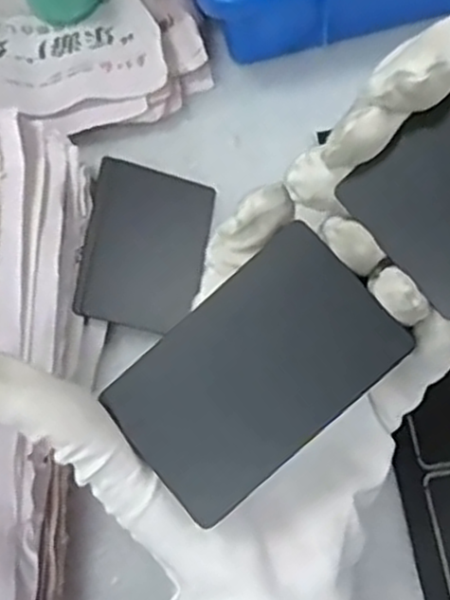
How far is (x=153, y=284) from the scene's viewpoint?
1.216ft

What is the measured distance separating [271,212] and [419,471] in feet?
0.500

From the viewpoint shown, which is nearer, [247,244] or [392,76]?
[392,76]

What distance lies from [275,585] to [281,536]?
17mm

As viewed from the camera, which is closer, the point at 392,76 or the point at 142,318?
the point at 392,76

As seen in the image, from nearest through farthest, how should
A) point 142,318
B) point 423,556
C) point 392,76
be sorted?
point 392,76, point 423,556, point 142,318

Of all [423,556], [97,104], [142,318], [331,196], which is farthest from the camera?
[97,104]

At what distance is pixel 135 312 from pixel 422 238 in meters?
0.169

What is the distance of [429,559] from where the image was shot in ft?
1.028

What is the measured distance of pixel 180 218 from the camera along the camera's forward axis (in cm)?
38.8

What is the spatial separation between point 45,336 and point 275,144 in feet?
0.527

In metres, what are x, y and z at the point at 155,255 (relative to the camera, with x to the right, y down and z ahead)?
(-0.034, -0.022, 0.378)

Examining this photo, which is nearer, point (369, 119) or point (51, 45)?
point (369, 119)

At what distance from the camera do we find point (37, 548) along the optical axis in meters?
0.297

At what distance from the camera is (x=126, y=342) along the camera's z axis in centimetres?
36.3

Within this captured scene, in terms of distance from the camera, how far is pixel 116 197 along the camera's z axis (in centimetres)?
38.1

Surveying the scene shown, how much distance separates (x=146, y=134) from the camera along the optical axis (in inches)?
16.06

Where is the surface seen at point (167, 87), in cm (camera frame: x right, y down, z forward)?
(-3.0, -11.2, 40.7)

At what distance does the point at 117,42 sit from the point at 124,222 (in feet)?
0.373

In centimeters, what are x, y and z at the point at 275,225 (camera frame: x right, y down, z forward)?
(1.6, -2.4, 24.5)

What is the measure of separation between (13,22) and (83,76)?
0.197 ft

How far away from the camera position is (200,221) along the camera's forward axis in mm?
390

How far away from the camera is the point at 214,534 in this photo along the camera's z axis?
0.239m
